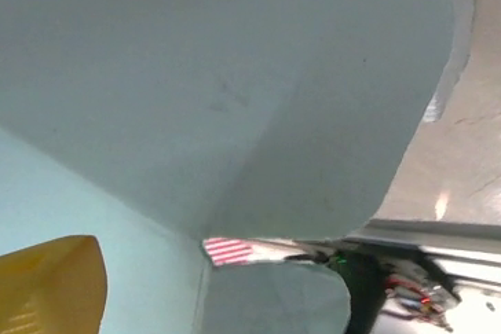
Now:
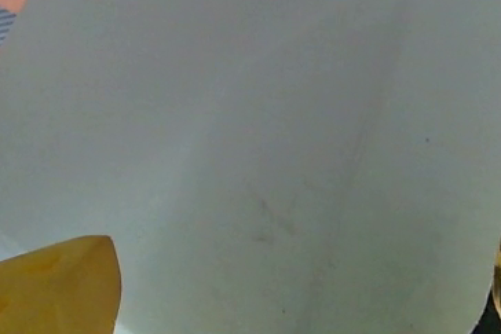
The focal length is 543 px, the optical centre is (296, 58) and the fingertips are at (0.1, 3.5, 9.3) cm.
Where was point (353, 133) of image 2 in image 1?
[309, 38]
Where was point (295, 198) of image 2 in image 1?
[251, 82]
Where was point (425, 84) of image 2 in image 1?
[371, 16]
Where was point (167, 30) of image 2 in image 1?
out of view
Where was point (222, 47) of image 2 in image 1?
out of view
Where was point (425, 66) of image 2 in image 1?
[373, 3]
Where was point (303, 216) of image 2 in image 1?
[257, 95]
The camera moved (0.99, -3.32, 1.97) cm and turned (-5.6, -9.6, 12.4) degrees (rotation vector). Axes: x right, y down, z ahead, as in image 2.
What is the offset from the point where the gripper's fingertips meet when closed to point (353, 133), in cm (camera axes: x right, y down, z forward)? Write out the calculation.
Match in image 1: (309, 38)
Lens distortion: small
With the camera's turn undone = (309, 38) rotated by (5.6, 9.6, -12.4) degrees = (391, -28)
Disparity in y = -28 − 133 = -161 px
Pixels from centre = -28 − 58 = -86 px
Depth = (focal length × move down − pixels from centre × move ahead) / disparity = (543 × (-3.32) − (-86) × 1.97) / (-161) = (-1802.76 − (-169.42)) / (-161) = -1633.34 / (-161) = 10.1 cm
Right of the camera = (x − centre x) × depth / focal length = (353 − 296) × 10.1 / 543 = 1.1 cm
Down from the camera = (y − centre y) × depth / focal length = (133 − 58) × 10.1 / 543 = 1.4 cm
From the fingertips = (right, down, depth) − fingertips = (1.1, 1.4, 10.1) − (0.1, 3.5, 9.3) = (1.0, -2.1, 0.8) cm
Between the fingers? no
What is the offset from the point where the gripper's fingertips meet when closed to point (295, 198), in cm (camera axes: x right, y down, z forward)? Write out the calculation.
Match in image 1: (251, 82)
Lens distortion: small
With the camera's turn undone = (251, 82) rotated by (5.6, 9.6, -12.4) degrees = (342, 28)
Disparity in y = 28 − 198 = -170 px
Pixels from centre = 28 − 58 = -30 px
Depth = (focal length × move down − pixels from centre × move ahead) / disparity = (543 × (-3.32) − (-30) × 1.97) / (-170) = (-1802.76 − (-59.1)) / (-170) = -1743.66 / (-170) = 10.3 cm
Right of the camera = (x − centre x) × depth / focal length = (295 − 296) × 10.3 / 543 = 0.0 cm
Down from the camera = (y − centre y) × depth / focal length = (198 − 58) × 10.3 / 543 = 2.7 cm
From the fingertips = (right, down, depth) − fingertips = (0.0, 2.7, 10.3) − (0.1, 3.5, 9.3) = (-0.1, -0.8, 1.0) cm
Between the fingers? maybe
